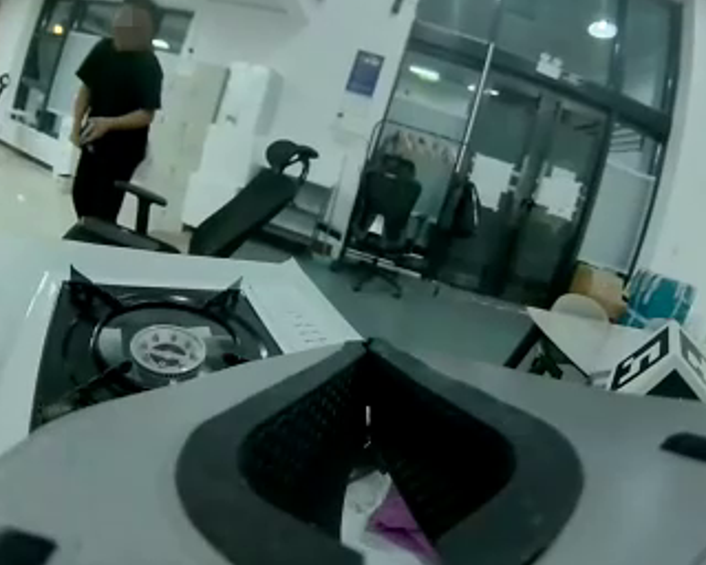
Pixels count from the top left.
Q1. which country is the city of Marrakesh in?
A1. Morocco

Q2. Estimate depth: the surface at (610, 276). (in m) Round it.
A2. 3.2 m.

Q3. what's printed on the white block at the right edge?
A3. black square marker pattern

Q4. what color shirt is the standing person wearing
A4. The standing person's shirt is black.

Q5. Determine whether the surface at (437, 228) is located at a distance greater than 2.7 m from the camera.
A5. Yes.

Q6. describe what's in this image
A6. A gripper is in front of a portable gas stove on a table, with a person, office chairs and glass doors in the room behind.

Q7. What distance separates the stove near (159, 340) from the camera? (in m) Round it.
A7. 0.3 m.

